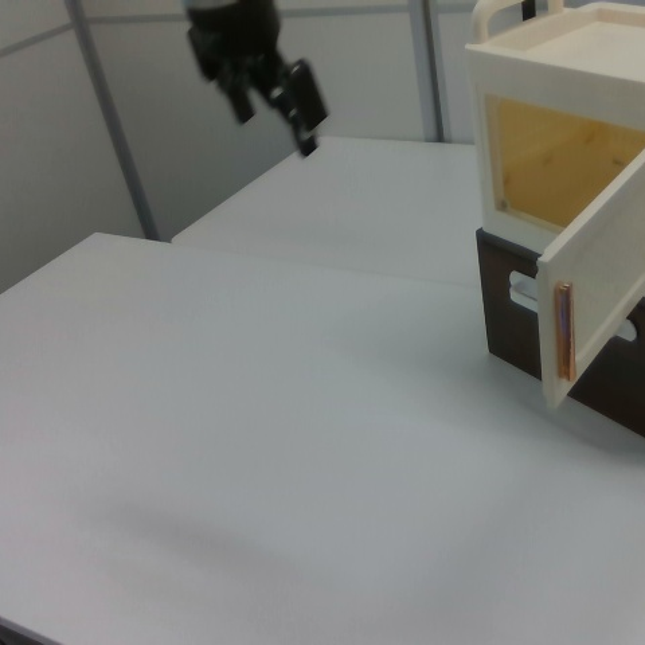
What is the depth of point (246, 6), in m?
0.678
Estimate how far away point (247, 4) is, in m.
0.679
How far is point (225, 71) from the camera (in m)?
0.757
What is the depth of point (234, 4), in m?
0.687
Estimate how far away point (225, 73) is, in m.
0.765
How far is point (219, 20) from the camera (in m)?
0.676
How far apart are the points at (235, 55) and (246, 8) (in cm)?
4.4
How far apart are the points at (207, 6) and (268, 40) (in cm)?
6.4
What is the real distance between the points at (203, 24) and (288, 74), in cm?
7.9
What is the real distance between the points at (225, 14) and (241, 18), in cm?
1.3
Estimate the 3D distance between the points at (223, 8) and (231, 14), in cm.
1.3
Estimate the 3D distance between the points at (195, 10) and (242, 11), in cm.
4.3
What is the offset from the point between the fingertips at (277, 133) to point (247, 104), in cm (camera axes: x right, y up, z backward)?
-3.2, 3.2, -1.0
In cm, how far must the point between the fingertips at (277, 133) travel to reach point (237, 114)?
4.7
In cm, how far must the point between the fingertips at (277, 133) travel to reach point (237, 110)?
4.8
